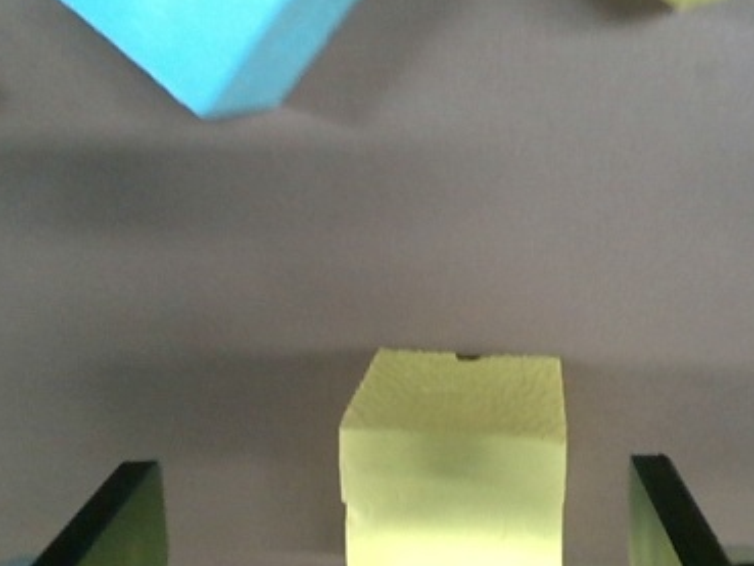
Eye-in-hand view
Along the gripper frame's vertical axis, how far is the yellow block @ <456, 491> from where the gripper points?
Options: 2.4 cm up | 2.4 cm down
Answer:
2.4 cm down
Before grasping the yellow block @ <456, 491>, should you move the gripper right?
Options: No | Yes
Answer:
Yes
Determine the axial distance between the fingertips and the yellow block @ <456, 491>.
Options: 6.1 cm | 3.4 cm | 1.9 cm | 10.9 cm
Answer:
3.4 cm
